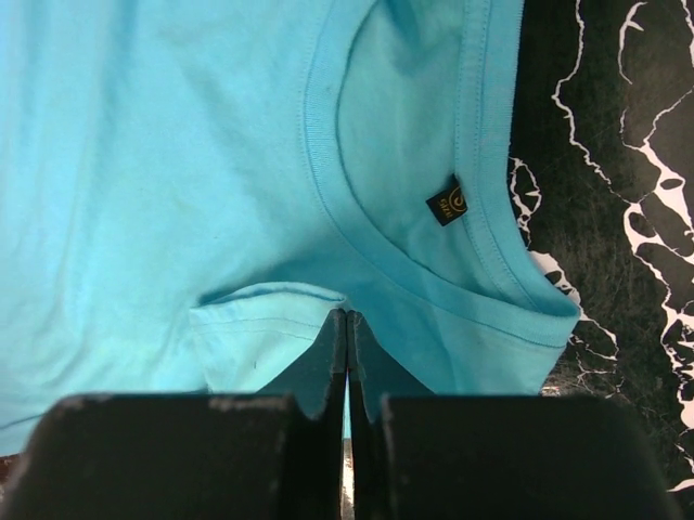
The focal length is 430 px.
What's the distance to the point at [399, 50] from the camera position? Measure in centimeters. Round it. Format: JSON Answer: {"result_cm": 18}
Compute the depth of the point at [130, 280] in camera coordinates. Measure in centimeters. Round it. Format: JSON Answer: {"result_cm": 29}
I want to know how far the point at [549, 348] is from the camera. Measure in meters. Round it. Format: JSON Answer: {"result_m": 0.21}
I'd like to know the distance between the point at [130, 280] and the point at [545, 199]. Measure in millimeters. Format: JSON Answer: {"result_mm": 261}
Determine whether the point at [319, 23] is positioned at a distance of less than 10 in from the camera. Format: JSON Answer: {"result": true}
